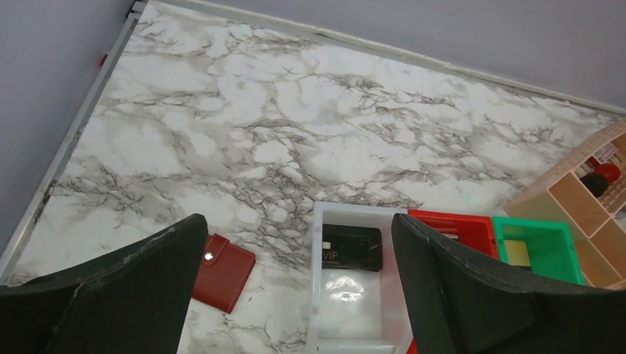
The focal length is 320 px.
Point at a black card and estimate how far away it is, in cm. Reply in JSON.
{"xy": [351, 245], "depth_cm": 43.5}
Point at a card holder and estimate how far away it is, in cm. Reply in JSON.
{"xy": [226, 265], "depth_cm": 39.5}
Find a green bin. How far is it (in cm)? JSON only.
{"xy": [546, 236], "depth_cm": 46.0}
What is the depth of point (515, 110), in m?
0.623
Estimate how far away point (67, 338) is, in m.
0.064
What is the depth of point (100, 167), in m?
0.431
